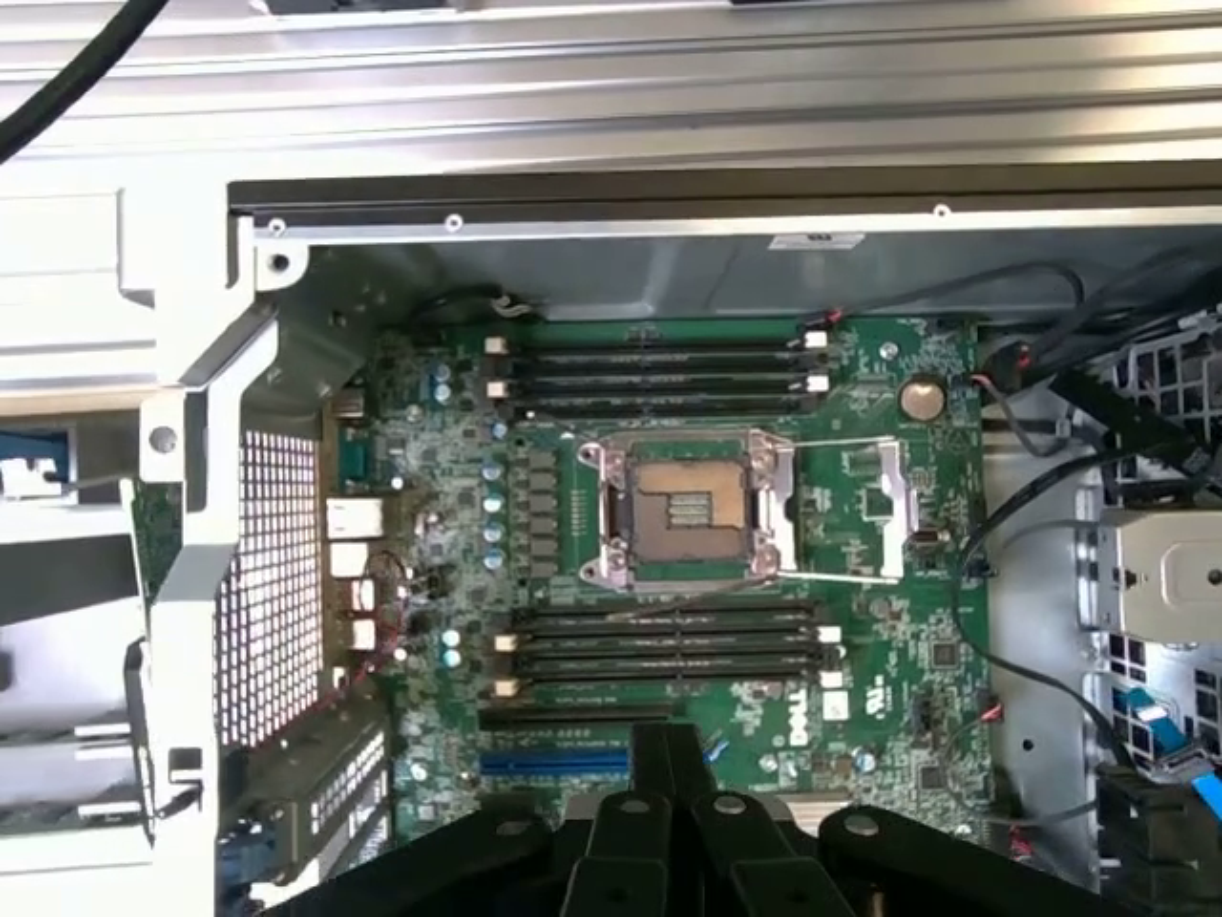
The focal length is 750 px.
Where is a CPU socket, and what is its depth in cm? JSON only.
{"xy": [694, 520], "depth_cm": 35.7}
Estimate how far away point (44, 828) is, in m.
0.37
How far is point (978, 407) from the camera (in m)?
0.36
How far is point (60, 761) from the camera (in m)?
0.37
